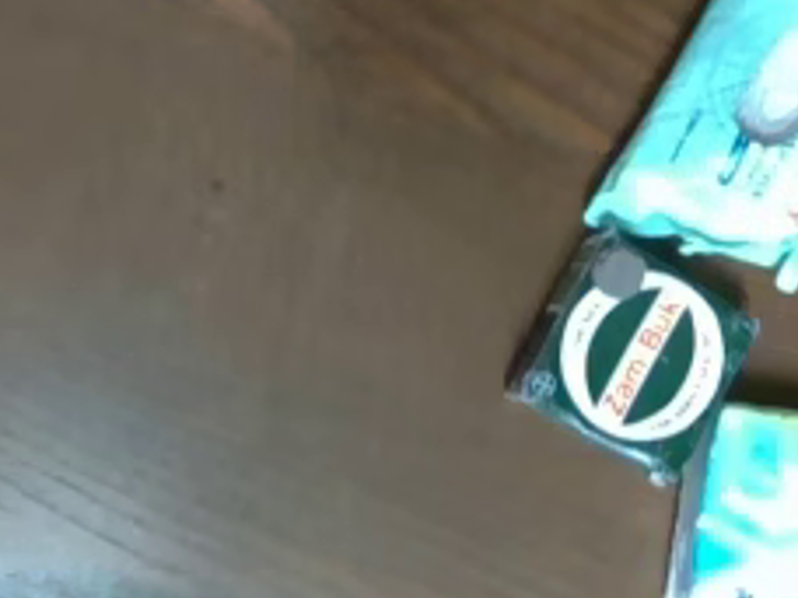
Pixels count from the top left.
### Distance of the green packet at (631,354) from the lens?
14.9 inches

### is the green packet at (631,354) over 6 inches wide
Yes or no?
no

